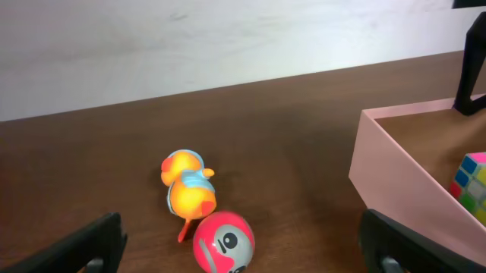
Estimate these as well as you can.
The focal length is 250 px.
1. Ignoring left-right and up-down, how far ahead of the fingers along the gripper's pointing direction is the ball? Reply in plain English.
To be level with the ball, the gripper must still advance 3.2 inches.
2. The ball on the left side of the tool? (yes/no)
yes
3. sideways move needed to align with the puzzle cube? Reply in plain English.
The off-center distance of the puzzle cube from the gripper centerline is 8.5 inches right.
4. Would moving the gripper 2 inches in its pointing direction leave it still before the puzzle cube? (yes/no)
yes
